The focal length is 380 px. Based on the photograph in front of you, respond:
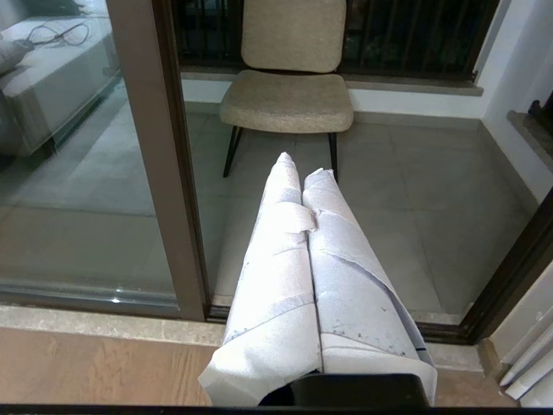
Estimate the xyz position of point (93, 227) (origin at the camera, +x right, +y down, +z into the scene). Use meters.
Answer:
(-0.566, 0.064, 1.147)

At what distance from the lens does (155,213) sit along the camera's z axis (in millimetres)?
1083

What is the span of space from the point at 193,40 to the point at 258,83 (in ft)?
2.18

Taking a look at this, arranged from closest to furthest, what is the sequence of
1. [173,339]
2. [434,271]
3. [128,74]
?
[128,74]
[173,339]
[434,271]

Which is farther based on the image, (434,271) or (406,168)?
(406,168)

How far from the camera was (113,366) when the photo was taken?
4.067 feet

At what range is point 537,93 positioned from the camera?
2.03 metres

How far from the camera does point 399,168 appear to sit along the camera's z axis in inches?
85.05

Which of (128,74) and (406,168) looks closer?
(128,74)

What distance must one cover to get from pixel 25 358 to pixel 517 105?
2657mm

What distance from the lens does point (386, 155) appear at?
224.1cm

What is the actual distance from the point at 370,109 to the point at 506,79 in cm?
80.0

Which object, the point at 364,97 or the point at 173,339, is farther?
the point at 364,97

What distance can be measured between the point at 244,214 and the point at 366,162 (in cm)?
80.9

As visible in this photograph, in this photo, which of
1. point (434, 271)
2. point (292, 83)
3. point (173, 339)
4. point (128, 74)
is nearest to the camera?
point (128, 74)

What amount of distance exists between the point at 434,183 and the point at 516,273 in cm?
103.8

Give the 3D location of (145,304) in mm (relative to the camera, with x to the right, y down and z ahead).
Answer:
(-480, 354, 1356)

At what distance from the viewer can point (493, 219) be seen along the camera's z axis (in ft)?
6.18

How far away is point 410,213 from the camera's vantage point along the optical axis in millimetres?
1899

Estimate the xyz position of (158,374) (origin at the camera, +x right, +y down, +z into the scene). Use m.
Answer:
(-0.395, 0.557, 1.229)

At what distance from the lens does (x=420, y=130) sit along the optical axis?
2.42 m

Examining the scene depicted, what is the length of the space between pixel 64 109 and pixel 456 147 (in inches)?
84.35

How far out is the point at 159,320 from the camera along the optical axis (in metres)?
1.38
